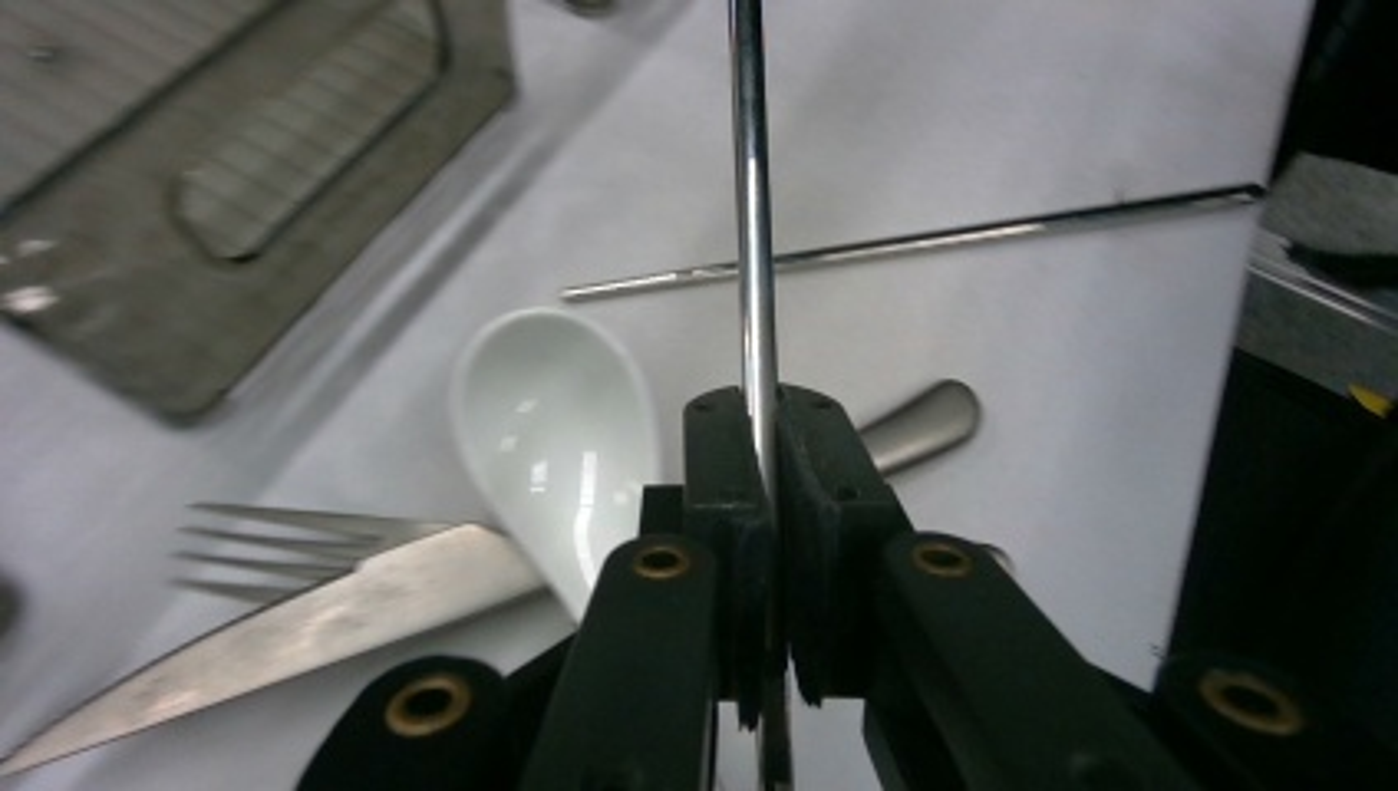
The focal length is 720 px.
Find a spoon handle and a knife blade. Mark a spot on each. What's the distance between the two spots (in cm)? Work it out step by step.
Spoon handle: pixel (928, 423), depth ≈ 19.8 cm
Knife blade: pixel (459, 571), depth ≈ 16.0 cm
Difference in the image plane ≈ 12.1 cm
Depth difference = 19.8 − 16.0 = 3.8 cm
Straight-line distance = √(difference in the image plane² + depth difference²) = √(12.1² + 3.8²) = 12.7 cm
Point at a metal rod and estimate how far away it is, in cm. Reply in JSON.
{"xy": [1182, 205], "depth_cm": 24.7}
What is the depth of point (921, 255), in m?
0.228
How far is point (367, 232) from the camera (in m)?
0.203
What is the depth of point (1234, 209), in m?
0.250
